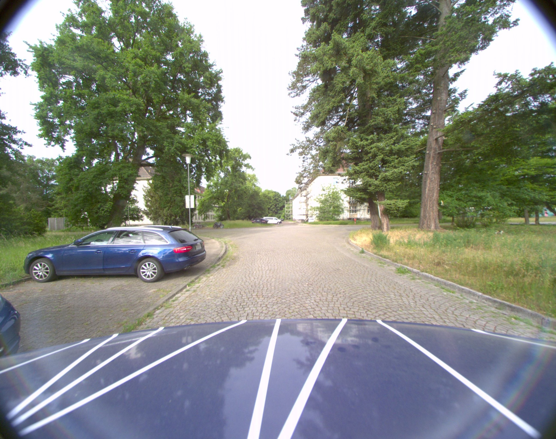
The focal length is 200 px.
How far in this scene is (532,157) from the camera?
16869mm

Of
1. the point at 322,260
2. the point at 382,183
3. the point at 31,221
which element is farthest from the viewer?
the point at 31,221

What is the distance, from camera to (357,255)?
8661 mm

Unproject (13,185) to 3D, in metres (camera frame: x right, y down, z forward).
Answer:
(-20.52, -2.78, 15.10)

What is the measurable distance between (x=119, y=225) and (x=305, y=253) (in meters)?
21.0

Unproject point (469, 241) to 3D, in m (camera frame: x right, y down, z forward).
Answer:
(7.51, 0.76, 7.70)

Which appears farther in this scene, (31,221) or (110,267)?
(31,221)

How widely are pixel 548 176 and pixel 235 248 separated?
2855cm

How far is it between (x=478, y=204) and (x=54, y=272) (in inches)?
683

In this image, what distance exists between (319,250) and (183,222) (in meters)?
36.4

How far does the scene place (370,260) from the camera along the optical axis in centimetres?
764

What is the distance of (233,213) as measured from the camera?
55.5 metres

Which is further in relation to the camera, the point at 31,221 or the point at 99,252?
the point at 31,221

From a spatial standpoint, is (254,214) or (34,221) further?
(254,214)

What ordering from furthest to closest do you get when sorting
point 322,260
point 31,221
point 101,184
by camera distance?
point 31,221 > point 101,184 > point 322,260

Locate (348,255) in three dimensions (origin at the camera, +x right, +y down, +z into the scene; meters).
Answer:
(3.10, 1.51, 8.71)

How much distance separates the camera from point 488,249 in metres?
7.03

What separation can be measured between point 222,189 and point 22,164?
40.5 meters

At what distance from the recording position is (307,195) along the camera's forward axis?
60692 millimetres

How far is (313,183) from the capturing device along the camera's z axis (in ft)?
177

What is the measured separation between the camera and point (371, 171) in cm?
1219

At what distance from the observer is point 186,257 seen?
5256mm

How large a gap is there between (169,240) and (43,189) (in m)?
86.9
